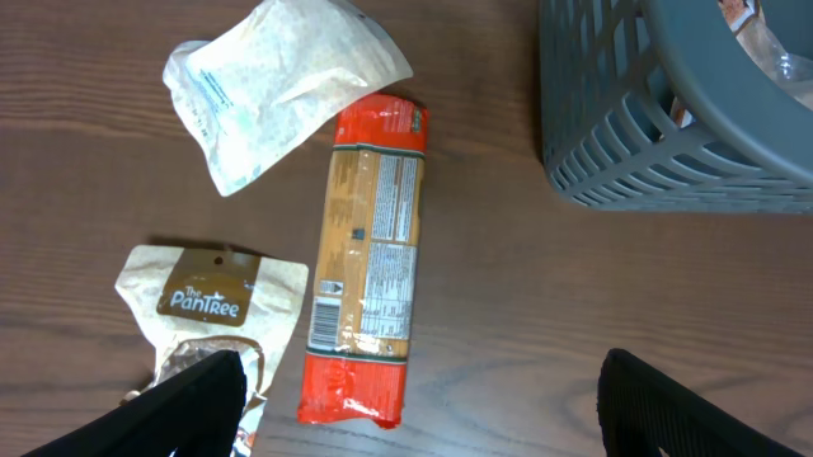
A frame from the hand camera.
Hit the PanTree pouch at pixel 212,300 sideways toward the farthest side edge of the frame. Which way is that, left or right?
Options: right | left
right
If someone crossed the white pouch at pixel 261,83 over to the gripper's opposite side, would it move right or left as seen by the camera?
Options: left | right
right
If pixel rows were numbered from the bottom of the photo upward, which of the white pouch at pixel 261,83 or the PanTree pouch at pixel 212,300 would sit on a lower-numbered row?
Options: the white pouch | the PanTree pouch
the PanTree pouch
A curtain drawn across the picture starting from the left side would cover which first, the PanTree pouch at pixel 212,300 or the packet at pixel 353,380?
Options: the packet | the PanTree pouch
the PanTree pouch
